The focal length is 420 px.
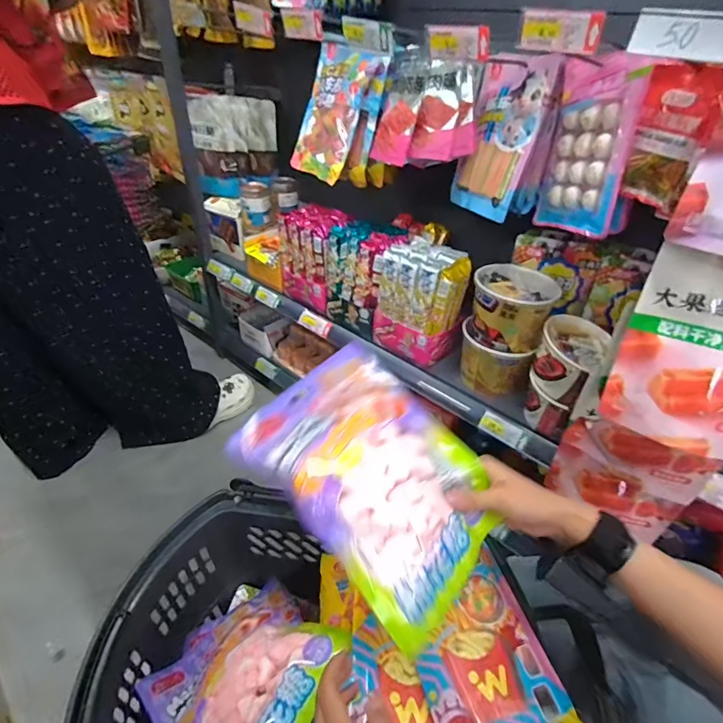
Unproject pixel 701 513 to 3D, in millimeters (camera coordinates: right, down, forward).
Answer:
(609, 271, 756)

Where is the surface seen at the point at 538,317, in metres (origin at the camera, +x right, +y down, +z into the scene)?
(0.317, -0.079, 0.754)

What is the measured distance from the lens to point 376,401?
0.438m

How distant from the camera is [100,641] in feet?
1.574

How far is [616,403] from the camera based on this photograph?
0.537 m

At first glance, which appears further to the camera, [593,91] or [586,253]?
[586,253]

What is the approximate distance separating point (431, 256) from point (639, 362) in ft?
1.496

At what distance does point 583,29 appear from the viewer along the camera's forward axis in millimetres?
496

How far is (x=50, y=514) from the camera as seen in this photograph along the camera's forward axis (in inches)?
45.04

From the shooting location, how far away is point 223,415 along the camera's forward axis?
1.298 meters

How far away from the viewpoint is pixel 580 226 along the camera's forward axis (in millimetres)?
727

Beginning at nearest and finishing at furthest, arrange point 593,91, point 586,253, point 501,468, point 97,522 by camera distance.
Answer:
point 501,468 → point 593,91 → point 586,253 → point 97,522

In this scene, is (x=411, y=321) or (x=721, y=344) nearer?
(x=721, y=344)

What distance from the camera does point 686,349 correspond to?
1.568 feet

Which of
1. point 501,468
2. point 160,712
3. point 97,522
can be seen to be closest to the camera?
point 501,468

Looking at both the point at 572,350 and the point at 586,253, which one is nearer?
the point at 572,350

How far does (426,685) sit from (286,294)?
0.883 m

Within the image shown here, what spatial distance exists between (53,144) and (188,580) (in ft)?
2.524

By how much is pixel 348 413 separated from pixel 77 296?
776 mm

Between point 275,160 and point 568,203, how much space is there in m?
0.946

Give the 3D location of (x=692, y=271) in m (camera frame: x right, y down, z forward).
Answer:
(0.370, -0.101, 0.472)

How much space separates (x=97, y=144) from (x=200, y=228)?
342 mm

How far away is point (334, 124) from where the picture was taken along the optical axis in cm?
88.2
